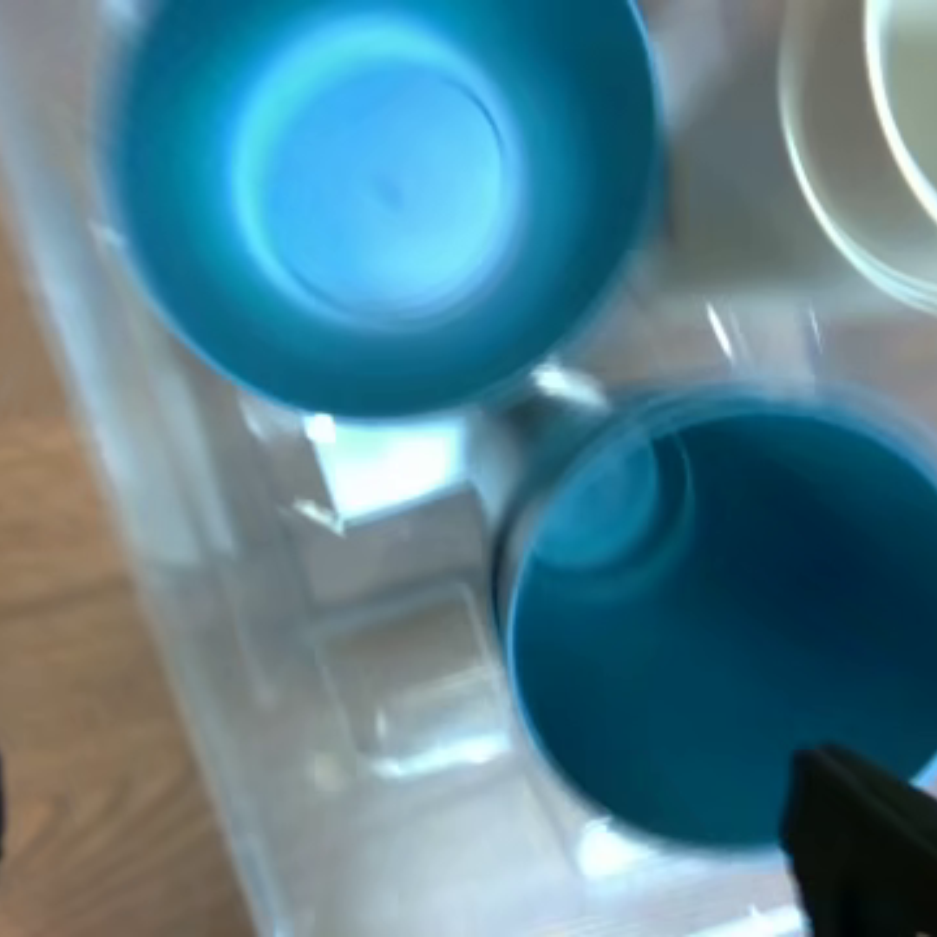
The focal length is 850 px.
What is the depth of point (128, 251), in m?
0.249
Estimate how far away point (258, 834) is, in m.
0.381
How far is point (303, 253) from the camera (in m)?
0.317
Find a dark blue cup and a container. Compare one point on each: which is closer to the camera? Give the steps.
Dark blue cup: at (378, 160), depth ≈ 31.3 cm
Container: at (298, 519), depth ≈ 36.3 cm
Comparison: 31.3 < 36.3
Closer: dark blue cup
